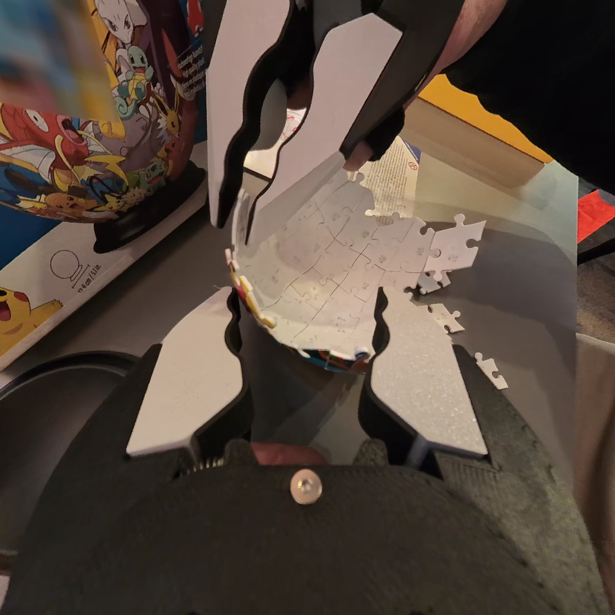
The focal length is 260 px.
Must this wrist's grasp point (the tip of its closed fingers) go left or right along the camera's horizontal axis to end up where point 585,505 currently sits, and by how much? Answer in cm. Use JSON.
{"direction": "right", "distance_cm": 21.8}

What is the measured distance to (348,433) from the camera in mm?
157

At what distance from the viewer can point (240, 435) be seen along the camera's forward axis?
0.246ft

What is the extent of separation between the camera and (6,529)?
100mm

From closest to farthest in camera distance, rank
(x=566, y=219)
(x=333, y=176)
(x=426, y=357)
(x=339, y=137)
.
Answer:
(x=426, y=357)
(x=339, y=137)
(x=333, y=176)
(x=566, y=219)

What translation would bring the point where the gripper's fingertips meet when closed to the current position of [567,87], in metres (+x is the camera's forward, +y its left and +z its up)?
(0.020, -0.164, 0.129)

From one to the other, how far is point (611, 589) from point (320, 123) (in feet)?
1.081

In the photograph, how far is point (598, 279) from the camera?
1.564 metres

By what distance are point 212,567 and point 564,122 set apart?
0.963 feet

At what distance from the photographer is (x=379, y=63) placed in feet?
0.306

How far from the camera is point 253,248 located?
0.480 ft

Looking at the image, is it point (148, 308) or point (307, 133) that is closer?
point (307, 133)

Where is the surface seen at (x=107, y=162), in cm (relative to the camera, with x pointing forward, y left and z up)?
(12.1, 9.4, 6.8)

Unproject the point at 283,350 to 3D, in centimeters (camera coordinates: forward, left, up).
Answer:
(16.9, 1.5, -2.8)

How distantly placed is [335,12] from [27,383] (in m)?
0.209

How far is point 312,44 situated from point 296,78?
0.015m

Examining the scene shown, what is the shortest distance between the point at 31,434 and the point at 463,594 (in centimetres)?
16.2

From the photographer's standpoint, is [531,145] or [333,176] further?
[531,145]

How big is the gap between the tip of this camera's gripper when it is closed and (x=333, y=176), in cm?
8.9

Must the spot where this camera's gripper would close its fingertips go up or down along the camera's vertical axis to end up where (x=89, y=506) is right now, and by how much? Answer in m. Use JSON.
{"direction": "down", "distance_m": 0.049}

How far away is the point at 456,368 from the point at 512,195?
35.2 centimetres

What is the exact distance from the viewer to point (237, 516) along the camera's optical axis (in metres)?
0.045

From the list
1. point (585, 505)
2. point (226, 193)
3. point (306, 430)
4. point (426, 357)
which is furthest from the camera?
point (585, 505)

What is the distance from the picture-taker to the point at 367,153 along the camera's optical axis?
13.1 cm

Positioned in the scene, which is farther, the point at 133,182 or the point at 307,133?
the point at 133,182

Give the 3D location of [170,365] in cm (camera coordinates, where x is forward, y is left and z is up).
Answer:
(8.0, 4.2, -1.8)

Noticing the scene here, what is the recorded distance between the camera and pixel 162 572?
0.129ft
